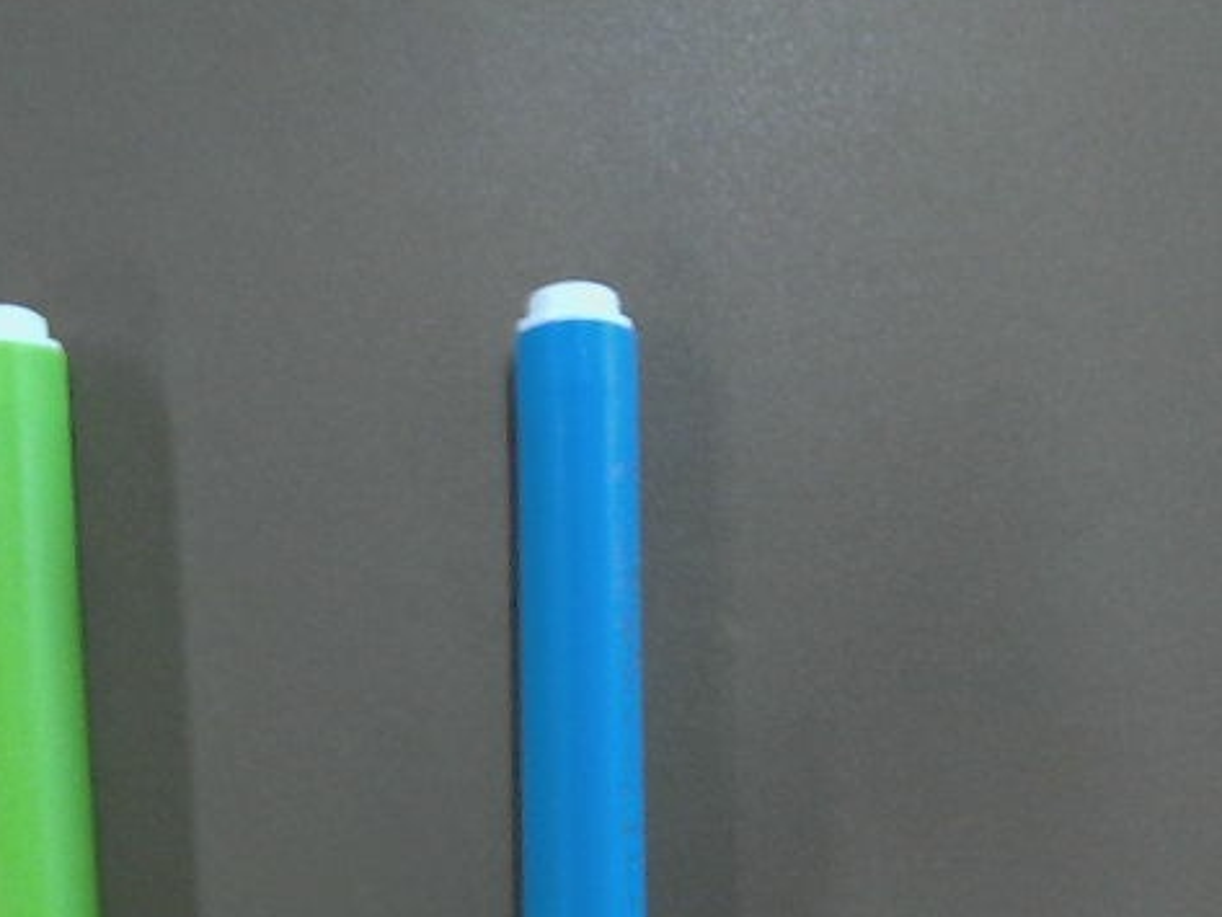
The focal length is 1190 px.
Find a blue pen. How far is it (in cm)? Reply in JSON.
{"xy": [577, 344], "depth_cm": 14.2}
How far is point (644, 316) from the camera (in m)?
0.164
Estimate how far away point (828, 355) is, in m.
0.163
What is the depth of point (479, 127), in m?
0.167
